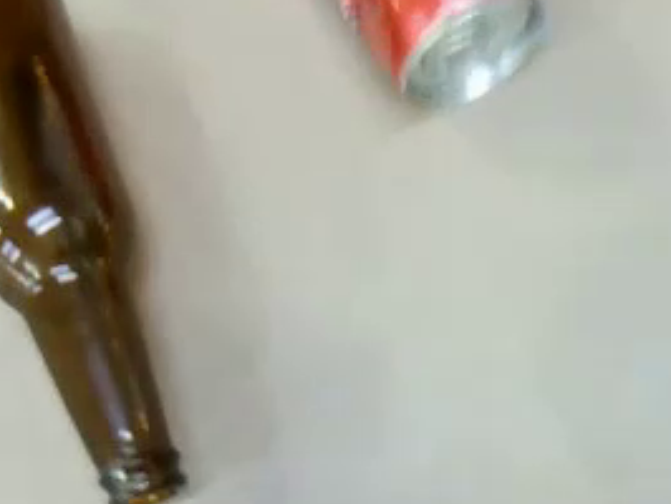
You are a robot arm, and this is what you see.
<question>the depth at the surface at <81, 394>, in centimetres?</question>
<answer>Roughly 29.3 centimetres from the viewpoint.</answer>
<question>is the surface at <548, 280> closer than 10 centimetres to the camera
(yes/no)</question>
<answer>no</answer>
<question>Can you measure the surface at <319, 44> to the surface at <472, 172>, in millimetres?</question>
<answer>Close to 82 millimetres.</answer>
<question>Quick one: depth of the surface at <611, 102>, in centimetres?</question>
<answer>Approximately 31.8 centimetres.</answer>
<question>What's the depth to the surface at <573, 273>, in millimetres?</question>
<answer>Depth: 301 millimetres.</answer>
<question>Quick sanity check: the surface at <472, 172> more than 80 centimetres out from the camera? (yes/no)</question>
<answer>no</answer>
